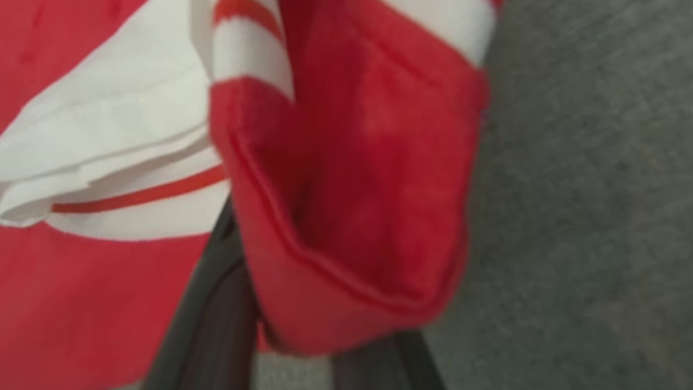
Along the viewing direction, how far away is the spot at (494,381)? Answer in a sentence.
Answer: The camera is separated from the spot at (494,381) by 10.1 cm.
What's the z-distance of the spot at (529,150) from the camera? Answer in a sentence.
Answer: From the lens, the spot at (529,150) is about 9.6 cm away.
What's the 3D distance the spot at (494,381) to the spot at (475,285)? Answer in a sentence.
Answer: Taking depth into account, the spot at (494,381) and the spot at (475,285) are 1.6 cm apart.
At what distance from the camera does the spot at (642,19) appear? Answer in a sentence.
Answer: The depth of the spot at (642,19) is 8.4 cm.
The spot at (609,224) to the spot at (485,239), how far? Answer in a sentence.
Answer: The straight-line distance between the spot at (609,224) and the spot at (485,239) is 2.0 cm.
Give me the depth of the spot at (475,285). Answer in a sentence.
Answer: Along the camera's viewing axis, the spot at (475,285) is 10.2 cm out.
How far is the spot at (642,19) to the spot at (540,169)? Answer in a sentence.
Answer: The spot at (642,19) and the spot at (540,169) are 2.8 cm apart.
